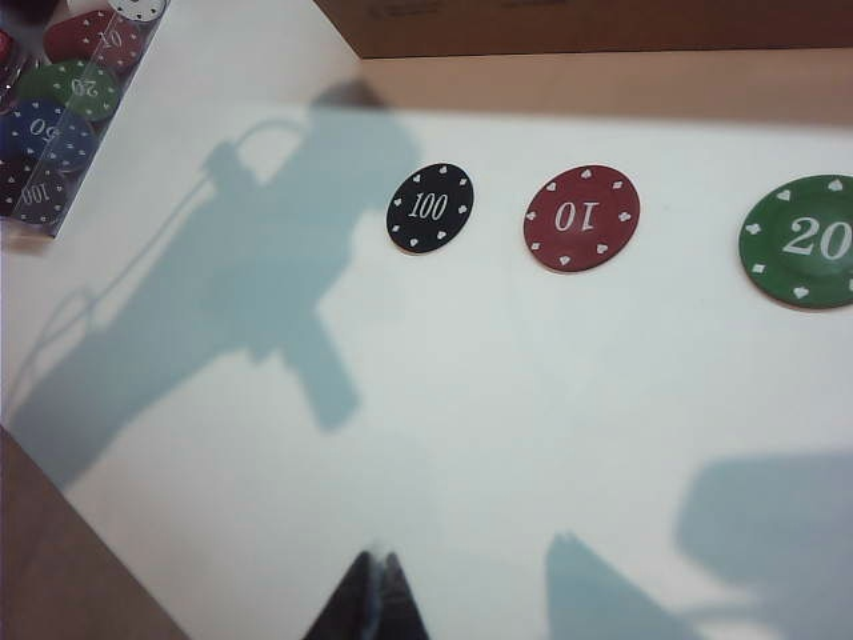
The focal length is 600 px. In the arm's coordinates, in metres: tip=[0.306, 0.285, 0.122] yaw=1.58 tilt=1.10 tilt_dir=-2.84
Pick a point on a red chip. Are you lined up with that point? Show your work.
Red chip: pixel (581, 216)
Going straight down, the gripper lands at: (566, 589)
Gap right in the image: about 0.017 m
Gap up in the image: about 0.112 m
Image right, in the arm's axes = (cos(yaw), sin(yaw)) = (cos(1.58), sin(1.58)) = (-0.009, 1.000)
Image up, in the arm's axes = (-sin(yaw), cos(yaw)) = (-1.000, -0.009)
Move = gap right * image right + gap up * image up = 0.017 * (-0.009, 1.000) + 0.112 * (-1.000, -0.009) = (-0.112, 0.016) m
Target = tip + move = (0.306, 0.285) + (-0.112, 0.016) = (0.194, 0.301) m
Distance to move = sqrt((-0.112)^2 + 0.016^2) = 0.113 m
Lined up (within 0.02 m)? 0.113 >= 0.02, so no
